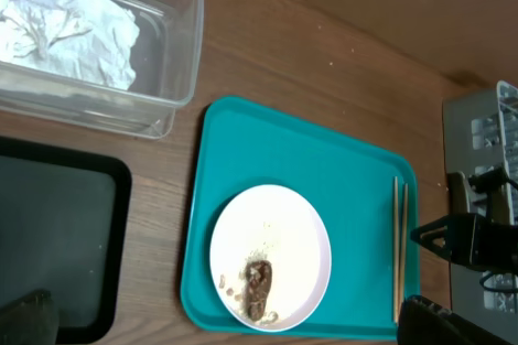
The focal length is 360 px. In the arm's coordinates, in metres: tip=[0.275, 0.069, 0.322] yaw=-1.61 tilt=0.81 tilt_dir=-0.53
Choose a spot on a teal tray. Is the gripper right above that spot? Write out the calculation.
Teal tray: at (263, 147)
Where the gripper would land: (90, 275)
Gap right in the picture ≈ 0.217 m
Gap up in the picture ≈ 0.178 m
Picture right, in the arm's axes = (cos(yaw), sin(yaw)) = (cos(-1.61), sin(-1.61)) = (-0.039, -0.999)
Picture up, in the arm's axes = (-sin(yaw), cos(yaw)) = (0.999, -0.039)
Move = gap right · picture right + gap up · picture up = 0.217 · (-0.039, -0.999) + 0.178 · (0.999, -0.039) = (0.169, -0.224) m
New position = tip + move = (0.275, 0.069) + (0.169, -0.224) = (0.444, -0.155) m
Length of the move = √(0.169² + (-0.224)²) = 0.281 m
Lined up (within 0.02 m)? 0.281 ≥ 0.02, so no
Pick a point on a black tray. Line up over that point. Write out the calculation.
Black tray: at (1, 208)
Where the gripper would land: (90, 275)
Gap right in the picture ≈ -0.090 m
Gap up in the picture ≈ 0.064 m
Picture right, in the arm's axes = (cos(yaw), sin(yaw)) = (cos(-1.61), sin(-1.61)) = (-0.039, -0.999)
Picture up, in the arm's axes = (-sin(yaw), cos(yaw)) = (0.999, -0.039)
Move = gap right · picture right + gap up · picture up = -0.090 · (-0.039, -0.999) + 0.064 · (0.999, -0.039) = (0.067, 0.087) m
New position = tip + move = (0.275, 0.069) + (0.067, 0.087) = (0.342, 0.156) m
Length of the move = √(0.067² + 0.087²) = 0.110 m
Lined up already (within 0.02 m)? 0.110 ≥ 0.02, so no
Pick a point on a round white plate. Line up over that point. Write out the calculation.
Round white plate: at (270, 228)
Where the gripper would land: (90, 275)
Gap right in the picture ≈ 0.222 m
Gap up in the picture ≈ 0.061 m
Picture right, in the arm's axes = (cos(yaw), sin(yaw)) = (cos(-1.61), sin(-1.61)) = (-0.039, -0.999)
Picture up, in the arm's axes = (-sin(yaw), cos(yaw)) = (0.999, -0.039)
Move = gap right · picture right + gap up · picture up = 0.222 · (-0.039, -0.999) + 0.061 · (0.999, -0.039) = (0.052, -0.224) m
New position = tip + move = (0.275, 0.069) + (0.052, -0.224) = (0.327, -0.155) m
Length of the move = √(0.052² + (-0.224)²) = 0.230 m
Lined up already (within 0.02 m)? 0.230 ≥ 0.02, so no
